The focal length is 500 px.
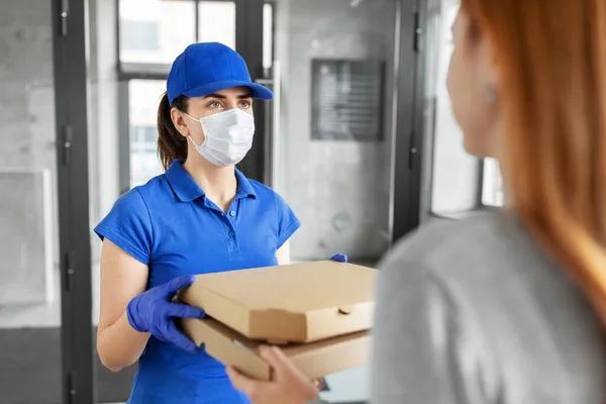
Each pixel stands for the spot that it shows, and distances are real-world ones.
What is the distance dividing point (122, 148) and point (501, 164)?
1985mm

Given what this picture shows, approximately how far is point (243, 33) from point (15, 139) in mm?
1064

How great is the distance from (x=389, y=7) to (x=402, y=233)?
107 cm

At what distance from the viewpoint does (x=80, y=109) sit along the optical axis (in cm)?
207

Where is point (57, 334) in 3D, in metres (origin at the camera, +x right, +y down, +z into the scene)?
(-1.08, 0.58, 2.20)

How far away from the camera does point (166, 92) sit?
4.54 ft

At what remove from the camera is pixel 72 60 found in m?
2.04

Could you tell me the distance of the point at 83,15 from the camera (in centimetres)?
203

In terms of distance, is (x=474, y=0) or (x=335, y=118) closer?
(x=474, y=0)

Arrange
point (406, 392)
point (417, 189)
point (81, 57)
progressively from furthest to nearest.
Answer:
point (417, 189) > point (81, 57) > point (406, 392)

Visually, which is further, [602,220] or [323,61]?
[323,61]

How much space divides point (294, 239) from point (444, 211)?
808mm

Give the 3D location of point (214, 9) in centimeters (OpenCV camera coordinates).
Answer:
(-38, -82, 214)

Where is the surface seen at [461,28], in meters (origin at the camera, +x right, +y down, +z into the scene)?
(0.15, -0.16, 0.46)

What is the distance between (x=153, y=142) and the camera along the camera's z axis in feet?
7.19

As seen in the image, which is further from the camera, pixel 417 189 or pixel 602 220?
pixel 417 189

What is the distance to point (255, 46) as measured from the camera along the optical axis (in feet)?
7.03

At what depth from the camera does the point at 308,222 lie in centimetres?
237

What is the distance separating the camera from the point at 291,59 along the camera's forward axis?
2234 millimetres

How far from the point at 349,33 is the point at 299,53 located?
257 mm

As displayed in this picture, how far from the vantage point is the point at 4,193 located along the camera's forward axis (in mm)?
2135

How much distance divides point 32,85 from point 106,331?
1.42 meters

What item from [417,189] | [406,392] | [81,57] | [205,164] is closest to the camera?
[406,392]
